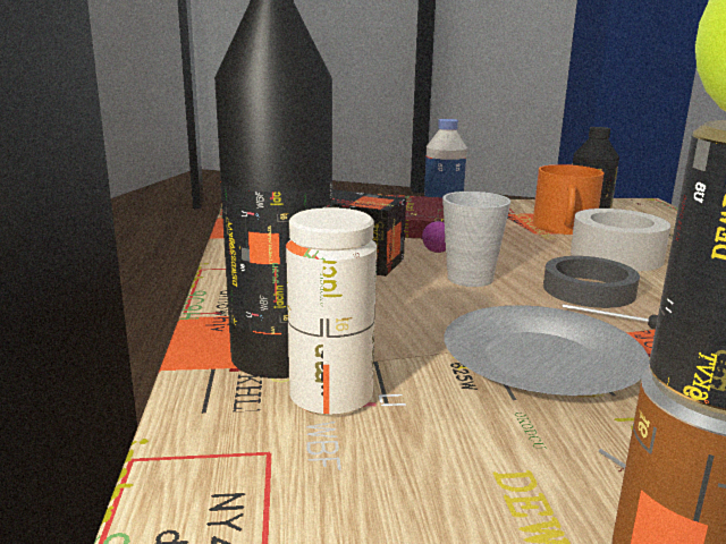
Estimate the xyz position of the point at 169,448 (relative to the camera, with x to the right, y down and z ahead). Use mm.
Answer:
(-131, 119, 447)

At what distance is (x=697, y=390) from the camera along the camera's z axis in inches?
11.58

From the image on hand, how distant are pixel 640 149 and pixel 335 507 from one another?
1.98 meters

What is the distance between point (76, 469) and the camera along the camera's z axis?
874 millimetres

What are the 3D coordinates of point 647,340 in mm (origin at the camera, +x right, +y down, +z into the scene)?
(265, 64, 616)

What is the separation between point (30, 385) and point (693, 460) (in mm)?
672

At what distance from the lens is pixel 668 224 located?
0.81 metres

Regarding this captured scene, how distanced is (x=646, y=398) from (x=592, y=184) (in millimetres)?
648

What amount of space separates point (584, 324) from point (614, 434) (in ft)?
0.53

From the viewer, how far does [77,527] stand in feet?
2.87

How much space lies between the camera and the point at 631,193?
2134 millimetres

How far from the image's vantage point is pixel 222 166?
49.9 cm

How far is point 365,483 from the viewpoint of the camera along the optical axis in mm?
416

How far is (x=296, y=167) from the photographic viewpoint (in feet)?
1.58

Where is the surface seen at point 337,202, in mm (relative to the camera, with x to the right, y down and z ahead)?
(-29, -81, 764)

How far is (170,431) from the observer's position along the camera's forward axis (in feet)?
1.53
